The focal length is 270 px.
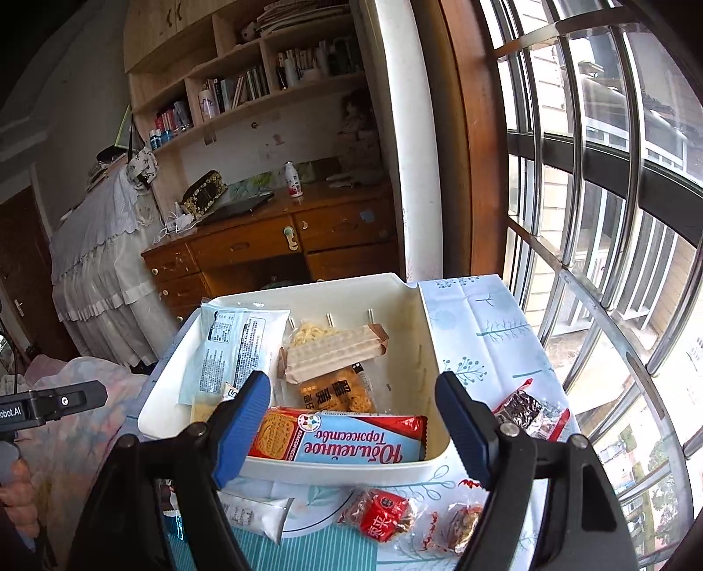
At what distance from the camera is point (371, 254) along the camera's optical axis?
92.1 cm

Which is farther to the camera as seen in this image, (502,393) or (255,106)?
(255,106)

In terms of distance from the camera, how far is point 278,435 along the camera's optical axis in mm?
196

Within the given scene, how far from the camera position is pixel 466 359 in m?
0.310

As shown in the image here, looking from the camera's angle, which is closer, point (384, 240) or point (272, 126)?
point (384, 240)

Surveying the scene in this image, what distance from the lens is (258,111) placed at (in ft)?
3.341

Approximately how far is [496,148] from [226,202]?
1.377m

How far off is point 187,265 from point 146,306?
41.0 cm

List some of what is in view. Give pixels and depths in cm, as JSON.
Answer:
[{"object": "tan wafer pack", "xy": [336, 351], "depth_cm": 29.1}, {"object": "red candy packet", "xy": [382, 514], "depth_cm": 16.1}]

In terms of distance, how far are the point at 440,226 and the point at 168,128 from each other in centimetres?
144.6

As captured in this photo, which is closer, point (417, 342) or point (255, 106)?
point (417, 342)

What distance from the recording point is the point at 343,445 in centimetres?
19.1

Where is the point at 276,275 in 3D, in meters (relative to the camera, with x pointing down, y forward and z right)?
(-0.149, 1.443, -0.420)

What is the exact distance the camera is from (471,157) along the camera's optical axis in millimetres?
456

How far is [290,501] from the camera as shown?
20.3cm

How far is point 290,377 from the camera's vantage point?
0.277m

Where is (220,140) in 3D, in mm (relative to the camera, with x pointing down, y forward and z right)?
(-889, 1144, -722)

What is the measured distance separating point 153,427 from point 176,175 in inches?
59.92
